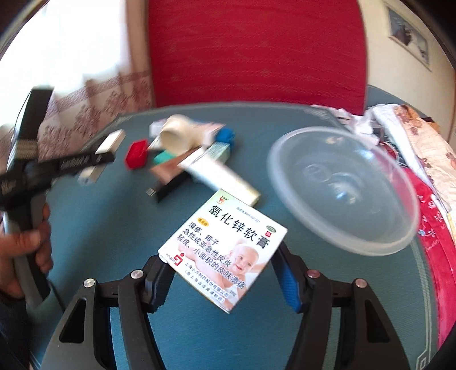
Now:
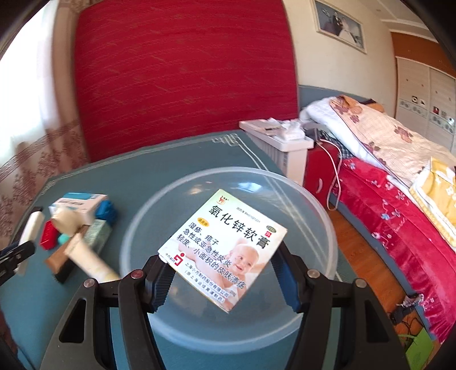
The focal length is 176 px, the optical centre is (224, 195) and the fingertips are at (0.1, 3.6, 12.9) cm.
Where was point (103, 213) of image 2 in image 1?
[227, 138]
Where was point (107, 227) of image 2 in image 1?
[228, 152]
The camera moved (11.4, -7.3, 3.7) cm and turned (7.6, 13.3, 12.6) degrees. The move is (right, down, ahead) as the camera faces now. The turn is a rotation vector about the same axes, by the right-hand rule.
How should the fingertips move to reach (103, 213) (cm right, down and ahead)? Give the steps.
Match in image 1: (227, 138)
Lens distortion: too large to triangulate
Depth ≈ 22.0 cm
Right of the camera ≈ -18.3 cm
Down from the camera ≈ 2.9 cm
From the fingertips = (right, down, depth) - fingertips = (-18.3, 2.9, 22.0) - (0.1, 3.6, 12.9) = (-18.4, -0.7, 9.1) cm
Between the fingers? no
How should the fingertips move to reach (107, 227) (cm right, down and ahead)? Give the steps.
Match in image 1: (228, 152)
Lens distortion: too large to triangulate
Depth ≈ 22.1 cm
Right of the camera ≈ -17.7 cm
Down from the camera ≈ 4.9 cm
From the fingertips = (right, down, depth) - fingertips = (-17.7, 4.9, 22.1) - (0.1, 3.6, 12.9) = (-17.8, 1.3, 9.2) cm
Between the fingers? no
